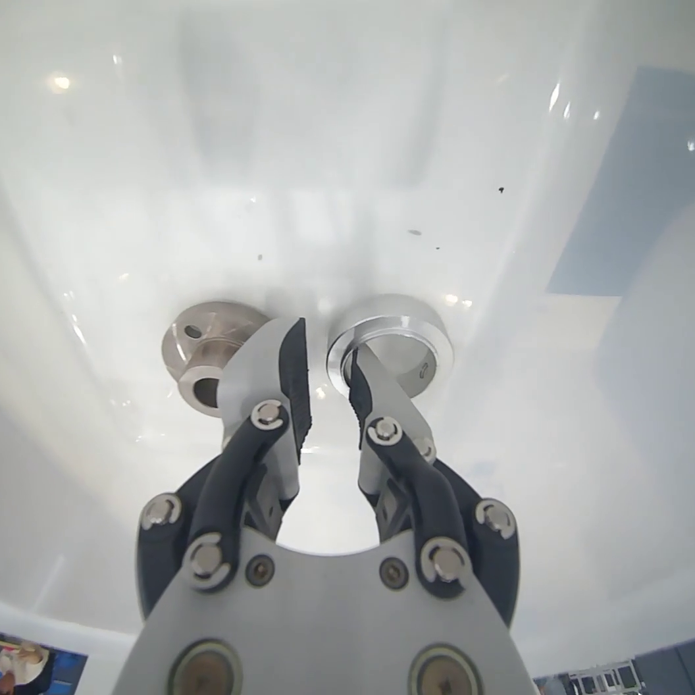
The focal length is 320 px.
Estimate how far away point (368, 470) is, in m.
0.088
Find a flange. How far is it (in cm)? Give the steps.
Pixel: (206, 334)
Edges: (181, 395), (229, 302)
Span in the image = √((229 − 181)² + (395 − 302)²) = 105 px
Real span ≈ 4.1 cm
Distance from the camera = focal length × real span ÷ span in the image = 320 × 4.1 ÷ 105 = 12.5 cm
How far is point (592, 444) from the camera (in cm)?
17.1
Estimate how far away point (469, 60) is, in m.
0.076
